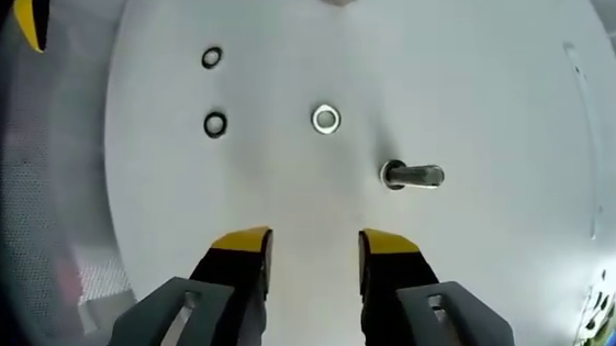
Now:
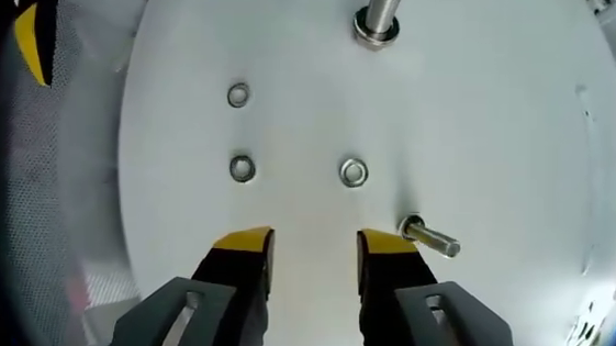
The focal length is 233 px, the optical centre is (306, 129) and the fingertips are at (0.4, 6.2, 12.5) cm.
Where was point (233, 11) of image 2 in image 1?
out of view
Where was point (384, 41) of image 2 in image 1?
out of view
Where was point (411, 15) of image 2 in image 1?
out of view
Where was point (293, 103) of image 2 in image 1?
[263, 59]
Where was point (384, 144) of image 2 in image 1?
[356, 90]
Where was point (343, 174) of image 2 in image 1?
[315, 121]
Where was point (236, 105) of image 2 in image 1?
[210, 66]
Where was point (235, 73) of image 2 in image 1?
[209, 39]
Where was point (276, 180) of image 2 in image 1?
[249, 134]
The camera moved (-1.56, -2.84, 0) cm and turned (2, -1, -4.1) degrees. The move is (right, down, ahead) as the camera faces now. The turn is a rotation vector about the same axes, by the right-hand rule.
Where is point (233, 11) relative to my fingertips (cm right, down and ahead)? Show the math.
In image 1: out of view, so can't triangulate
Depth by eye ≈ 18.4 cm
Right of the camera ≈ -6.6 cm
Down from the camera ≈ -10.7 cm
Offset = (right, down, depth) − fingertips = (-6.6, -10.7, 18.4) − (0.4, 6.2, 12.5) = (-7.0, -16.9, 5.9) cm
Would closing now pinch that exact spot? no
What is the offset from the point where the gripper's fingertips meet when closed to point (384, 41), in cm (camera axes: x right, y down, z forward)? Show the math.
In image 1: out of view, so can't triangulate
Depth by eye ≈ 15.2 cm
Right of the camera ≈ 5.6 cm
Down from the camera ≈ -6.4 cm
Offset = (right, down, depth) − fingertips = (5.6, -6.4, 15.2) − (0.4, 6.2, 12.5) = (5.2, -12.6, 2.7) cm
Would closing now pinch that exact spot? no
